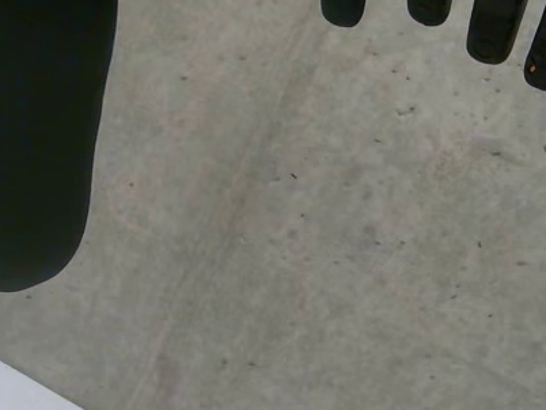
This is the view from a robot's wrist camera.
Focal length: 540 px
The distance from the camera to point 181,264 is 772 millimeters.
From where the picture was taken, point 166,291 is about 774 millimeters away.
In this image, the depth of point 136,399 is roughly 771 millimeters.
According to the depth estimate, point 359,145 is 726 millimeters from the camera.
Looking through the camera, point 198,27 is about 796 millimeters away.
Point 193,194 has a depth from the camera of 777 millimeters.
